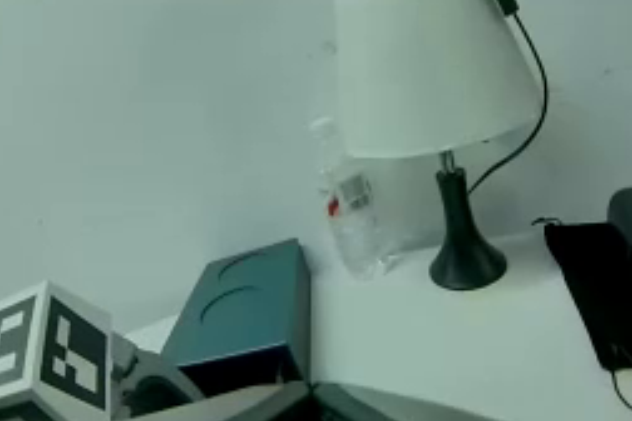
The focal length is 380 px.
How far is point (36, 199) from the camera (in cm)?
56.9
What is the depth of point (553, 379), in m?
0.28
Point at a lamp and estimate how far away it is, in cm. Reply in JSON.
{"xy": [427, 51], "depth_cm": 30.1}
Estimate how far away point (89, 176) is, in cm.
55.2
